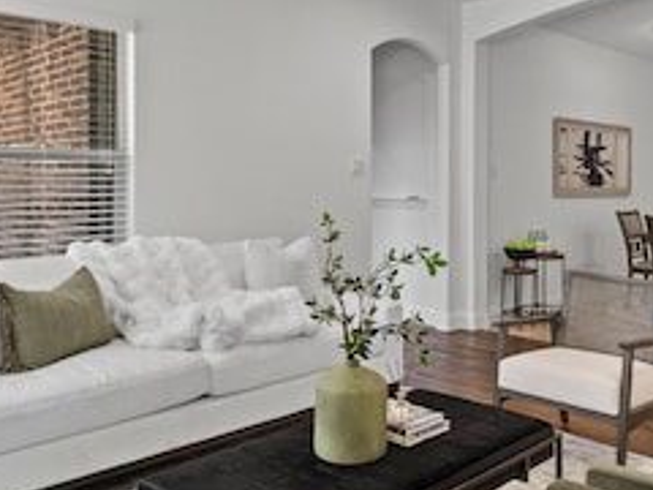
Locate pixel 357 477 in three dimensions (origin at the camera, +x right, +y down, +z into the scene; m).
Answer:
(0.10, 0.63, 2.09)

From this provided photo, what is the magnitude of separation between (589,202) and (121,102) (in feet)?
17.5

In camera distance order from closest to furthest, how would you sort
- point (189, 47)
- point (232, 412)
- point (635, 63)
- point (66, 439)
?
1. point (66, 439)
2. point (232, 412)
3. point (189, 47)
4. point (635, 63)

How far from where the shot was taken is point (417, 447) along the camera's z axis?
7.53 feet

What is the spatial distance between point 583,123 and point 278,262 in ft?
15.0

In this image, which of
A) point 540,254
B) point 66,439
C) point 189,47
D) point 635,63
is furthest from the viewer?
point 635,63

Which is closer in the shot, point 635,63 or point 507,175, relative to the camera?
point 507,175

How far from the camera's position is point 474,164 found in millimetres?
5966

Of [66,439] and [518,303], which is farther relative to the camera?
[518,303]

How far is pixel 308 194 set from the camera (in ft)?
16.2

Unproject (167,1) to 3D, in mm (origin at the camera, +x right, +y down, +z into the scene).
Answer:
(-917, -1434, 4129)

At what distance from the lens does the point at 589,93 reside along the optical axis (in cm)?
741

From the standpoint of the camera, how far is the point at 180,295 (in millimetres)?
3572

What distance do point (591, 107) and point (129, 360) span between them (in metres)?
6.06

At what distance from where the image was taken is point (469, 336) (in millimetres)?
5841

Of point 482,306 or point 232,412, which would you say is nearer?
point 232,412

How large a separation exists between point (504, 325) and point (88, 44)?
2.63 meters

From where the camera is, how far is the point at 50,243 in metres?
3.85

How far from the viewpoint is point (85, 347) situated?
3.16 m

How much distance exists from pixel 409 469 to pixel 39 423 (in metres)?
1.36

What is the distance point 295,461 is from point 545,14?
4321mm

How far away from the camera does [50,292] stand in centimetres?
316

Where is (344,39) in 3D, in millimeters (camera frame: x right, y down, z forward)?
(138, -1494, 5040)
